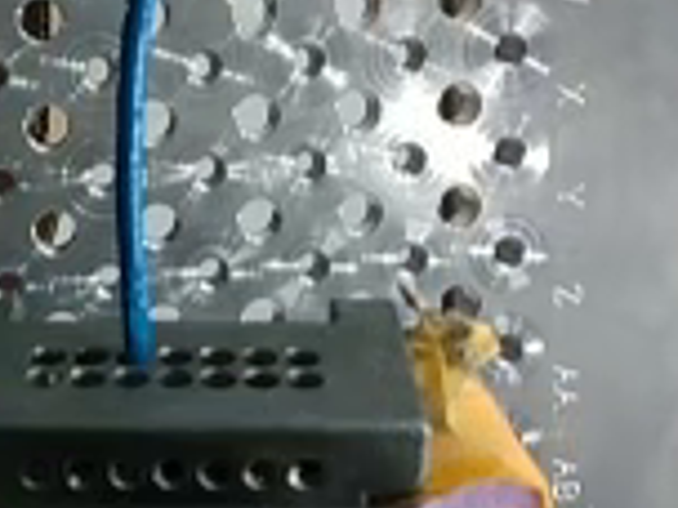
pixel (671, 492) distance from viewpoint: 30.7 cm
pixel (64, 425) range from camera: 10.8 cm
3D distance between pixel (640, 113) and pixel (64, 425): 20.4 cm
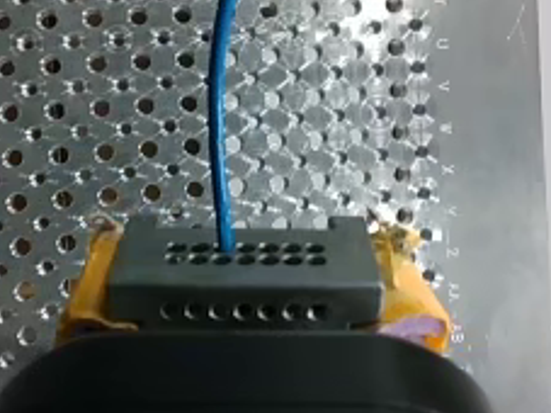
pixel (506, 37) distance from viewpoint: 37.1 cm
pixel (532, 168) range from camera: 37.8 cm
3D distance between pixel (513, 161) and pixel (532, 168): 1.1 cm
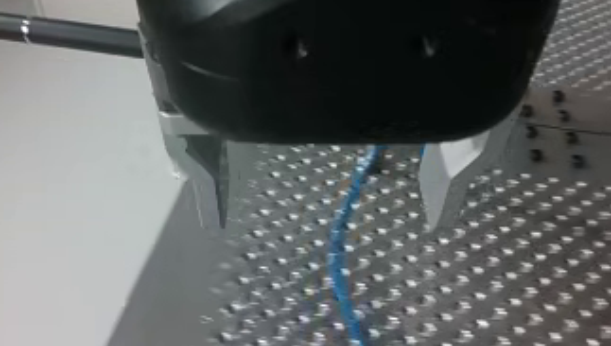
pixel (25, 133) distance from viewpoint: 152.8 cm
pixel (148, 311) range from camera: 32.4 cm
3D distance between pixel (21, 345) and pixel (394, 331): 100.7 cm
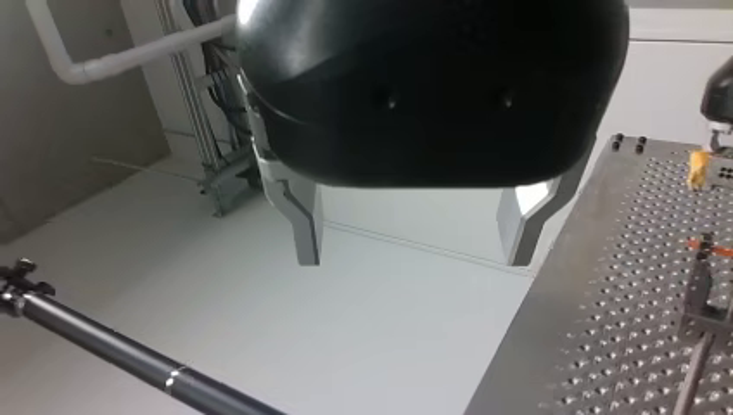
pixel (645, 344) distance from viewpoint: 43.1 cm
pixel (313, 275) range from camera: 169.1 cm
3D distance between pixel (305, 322) and pixel (70, 268): 97.4 cm
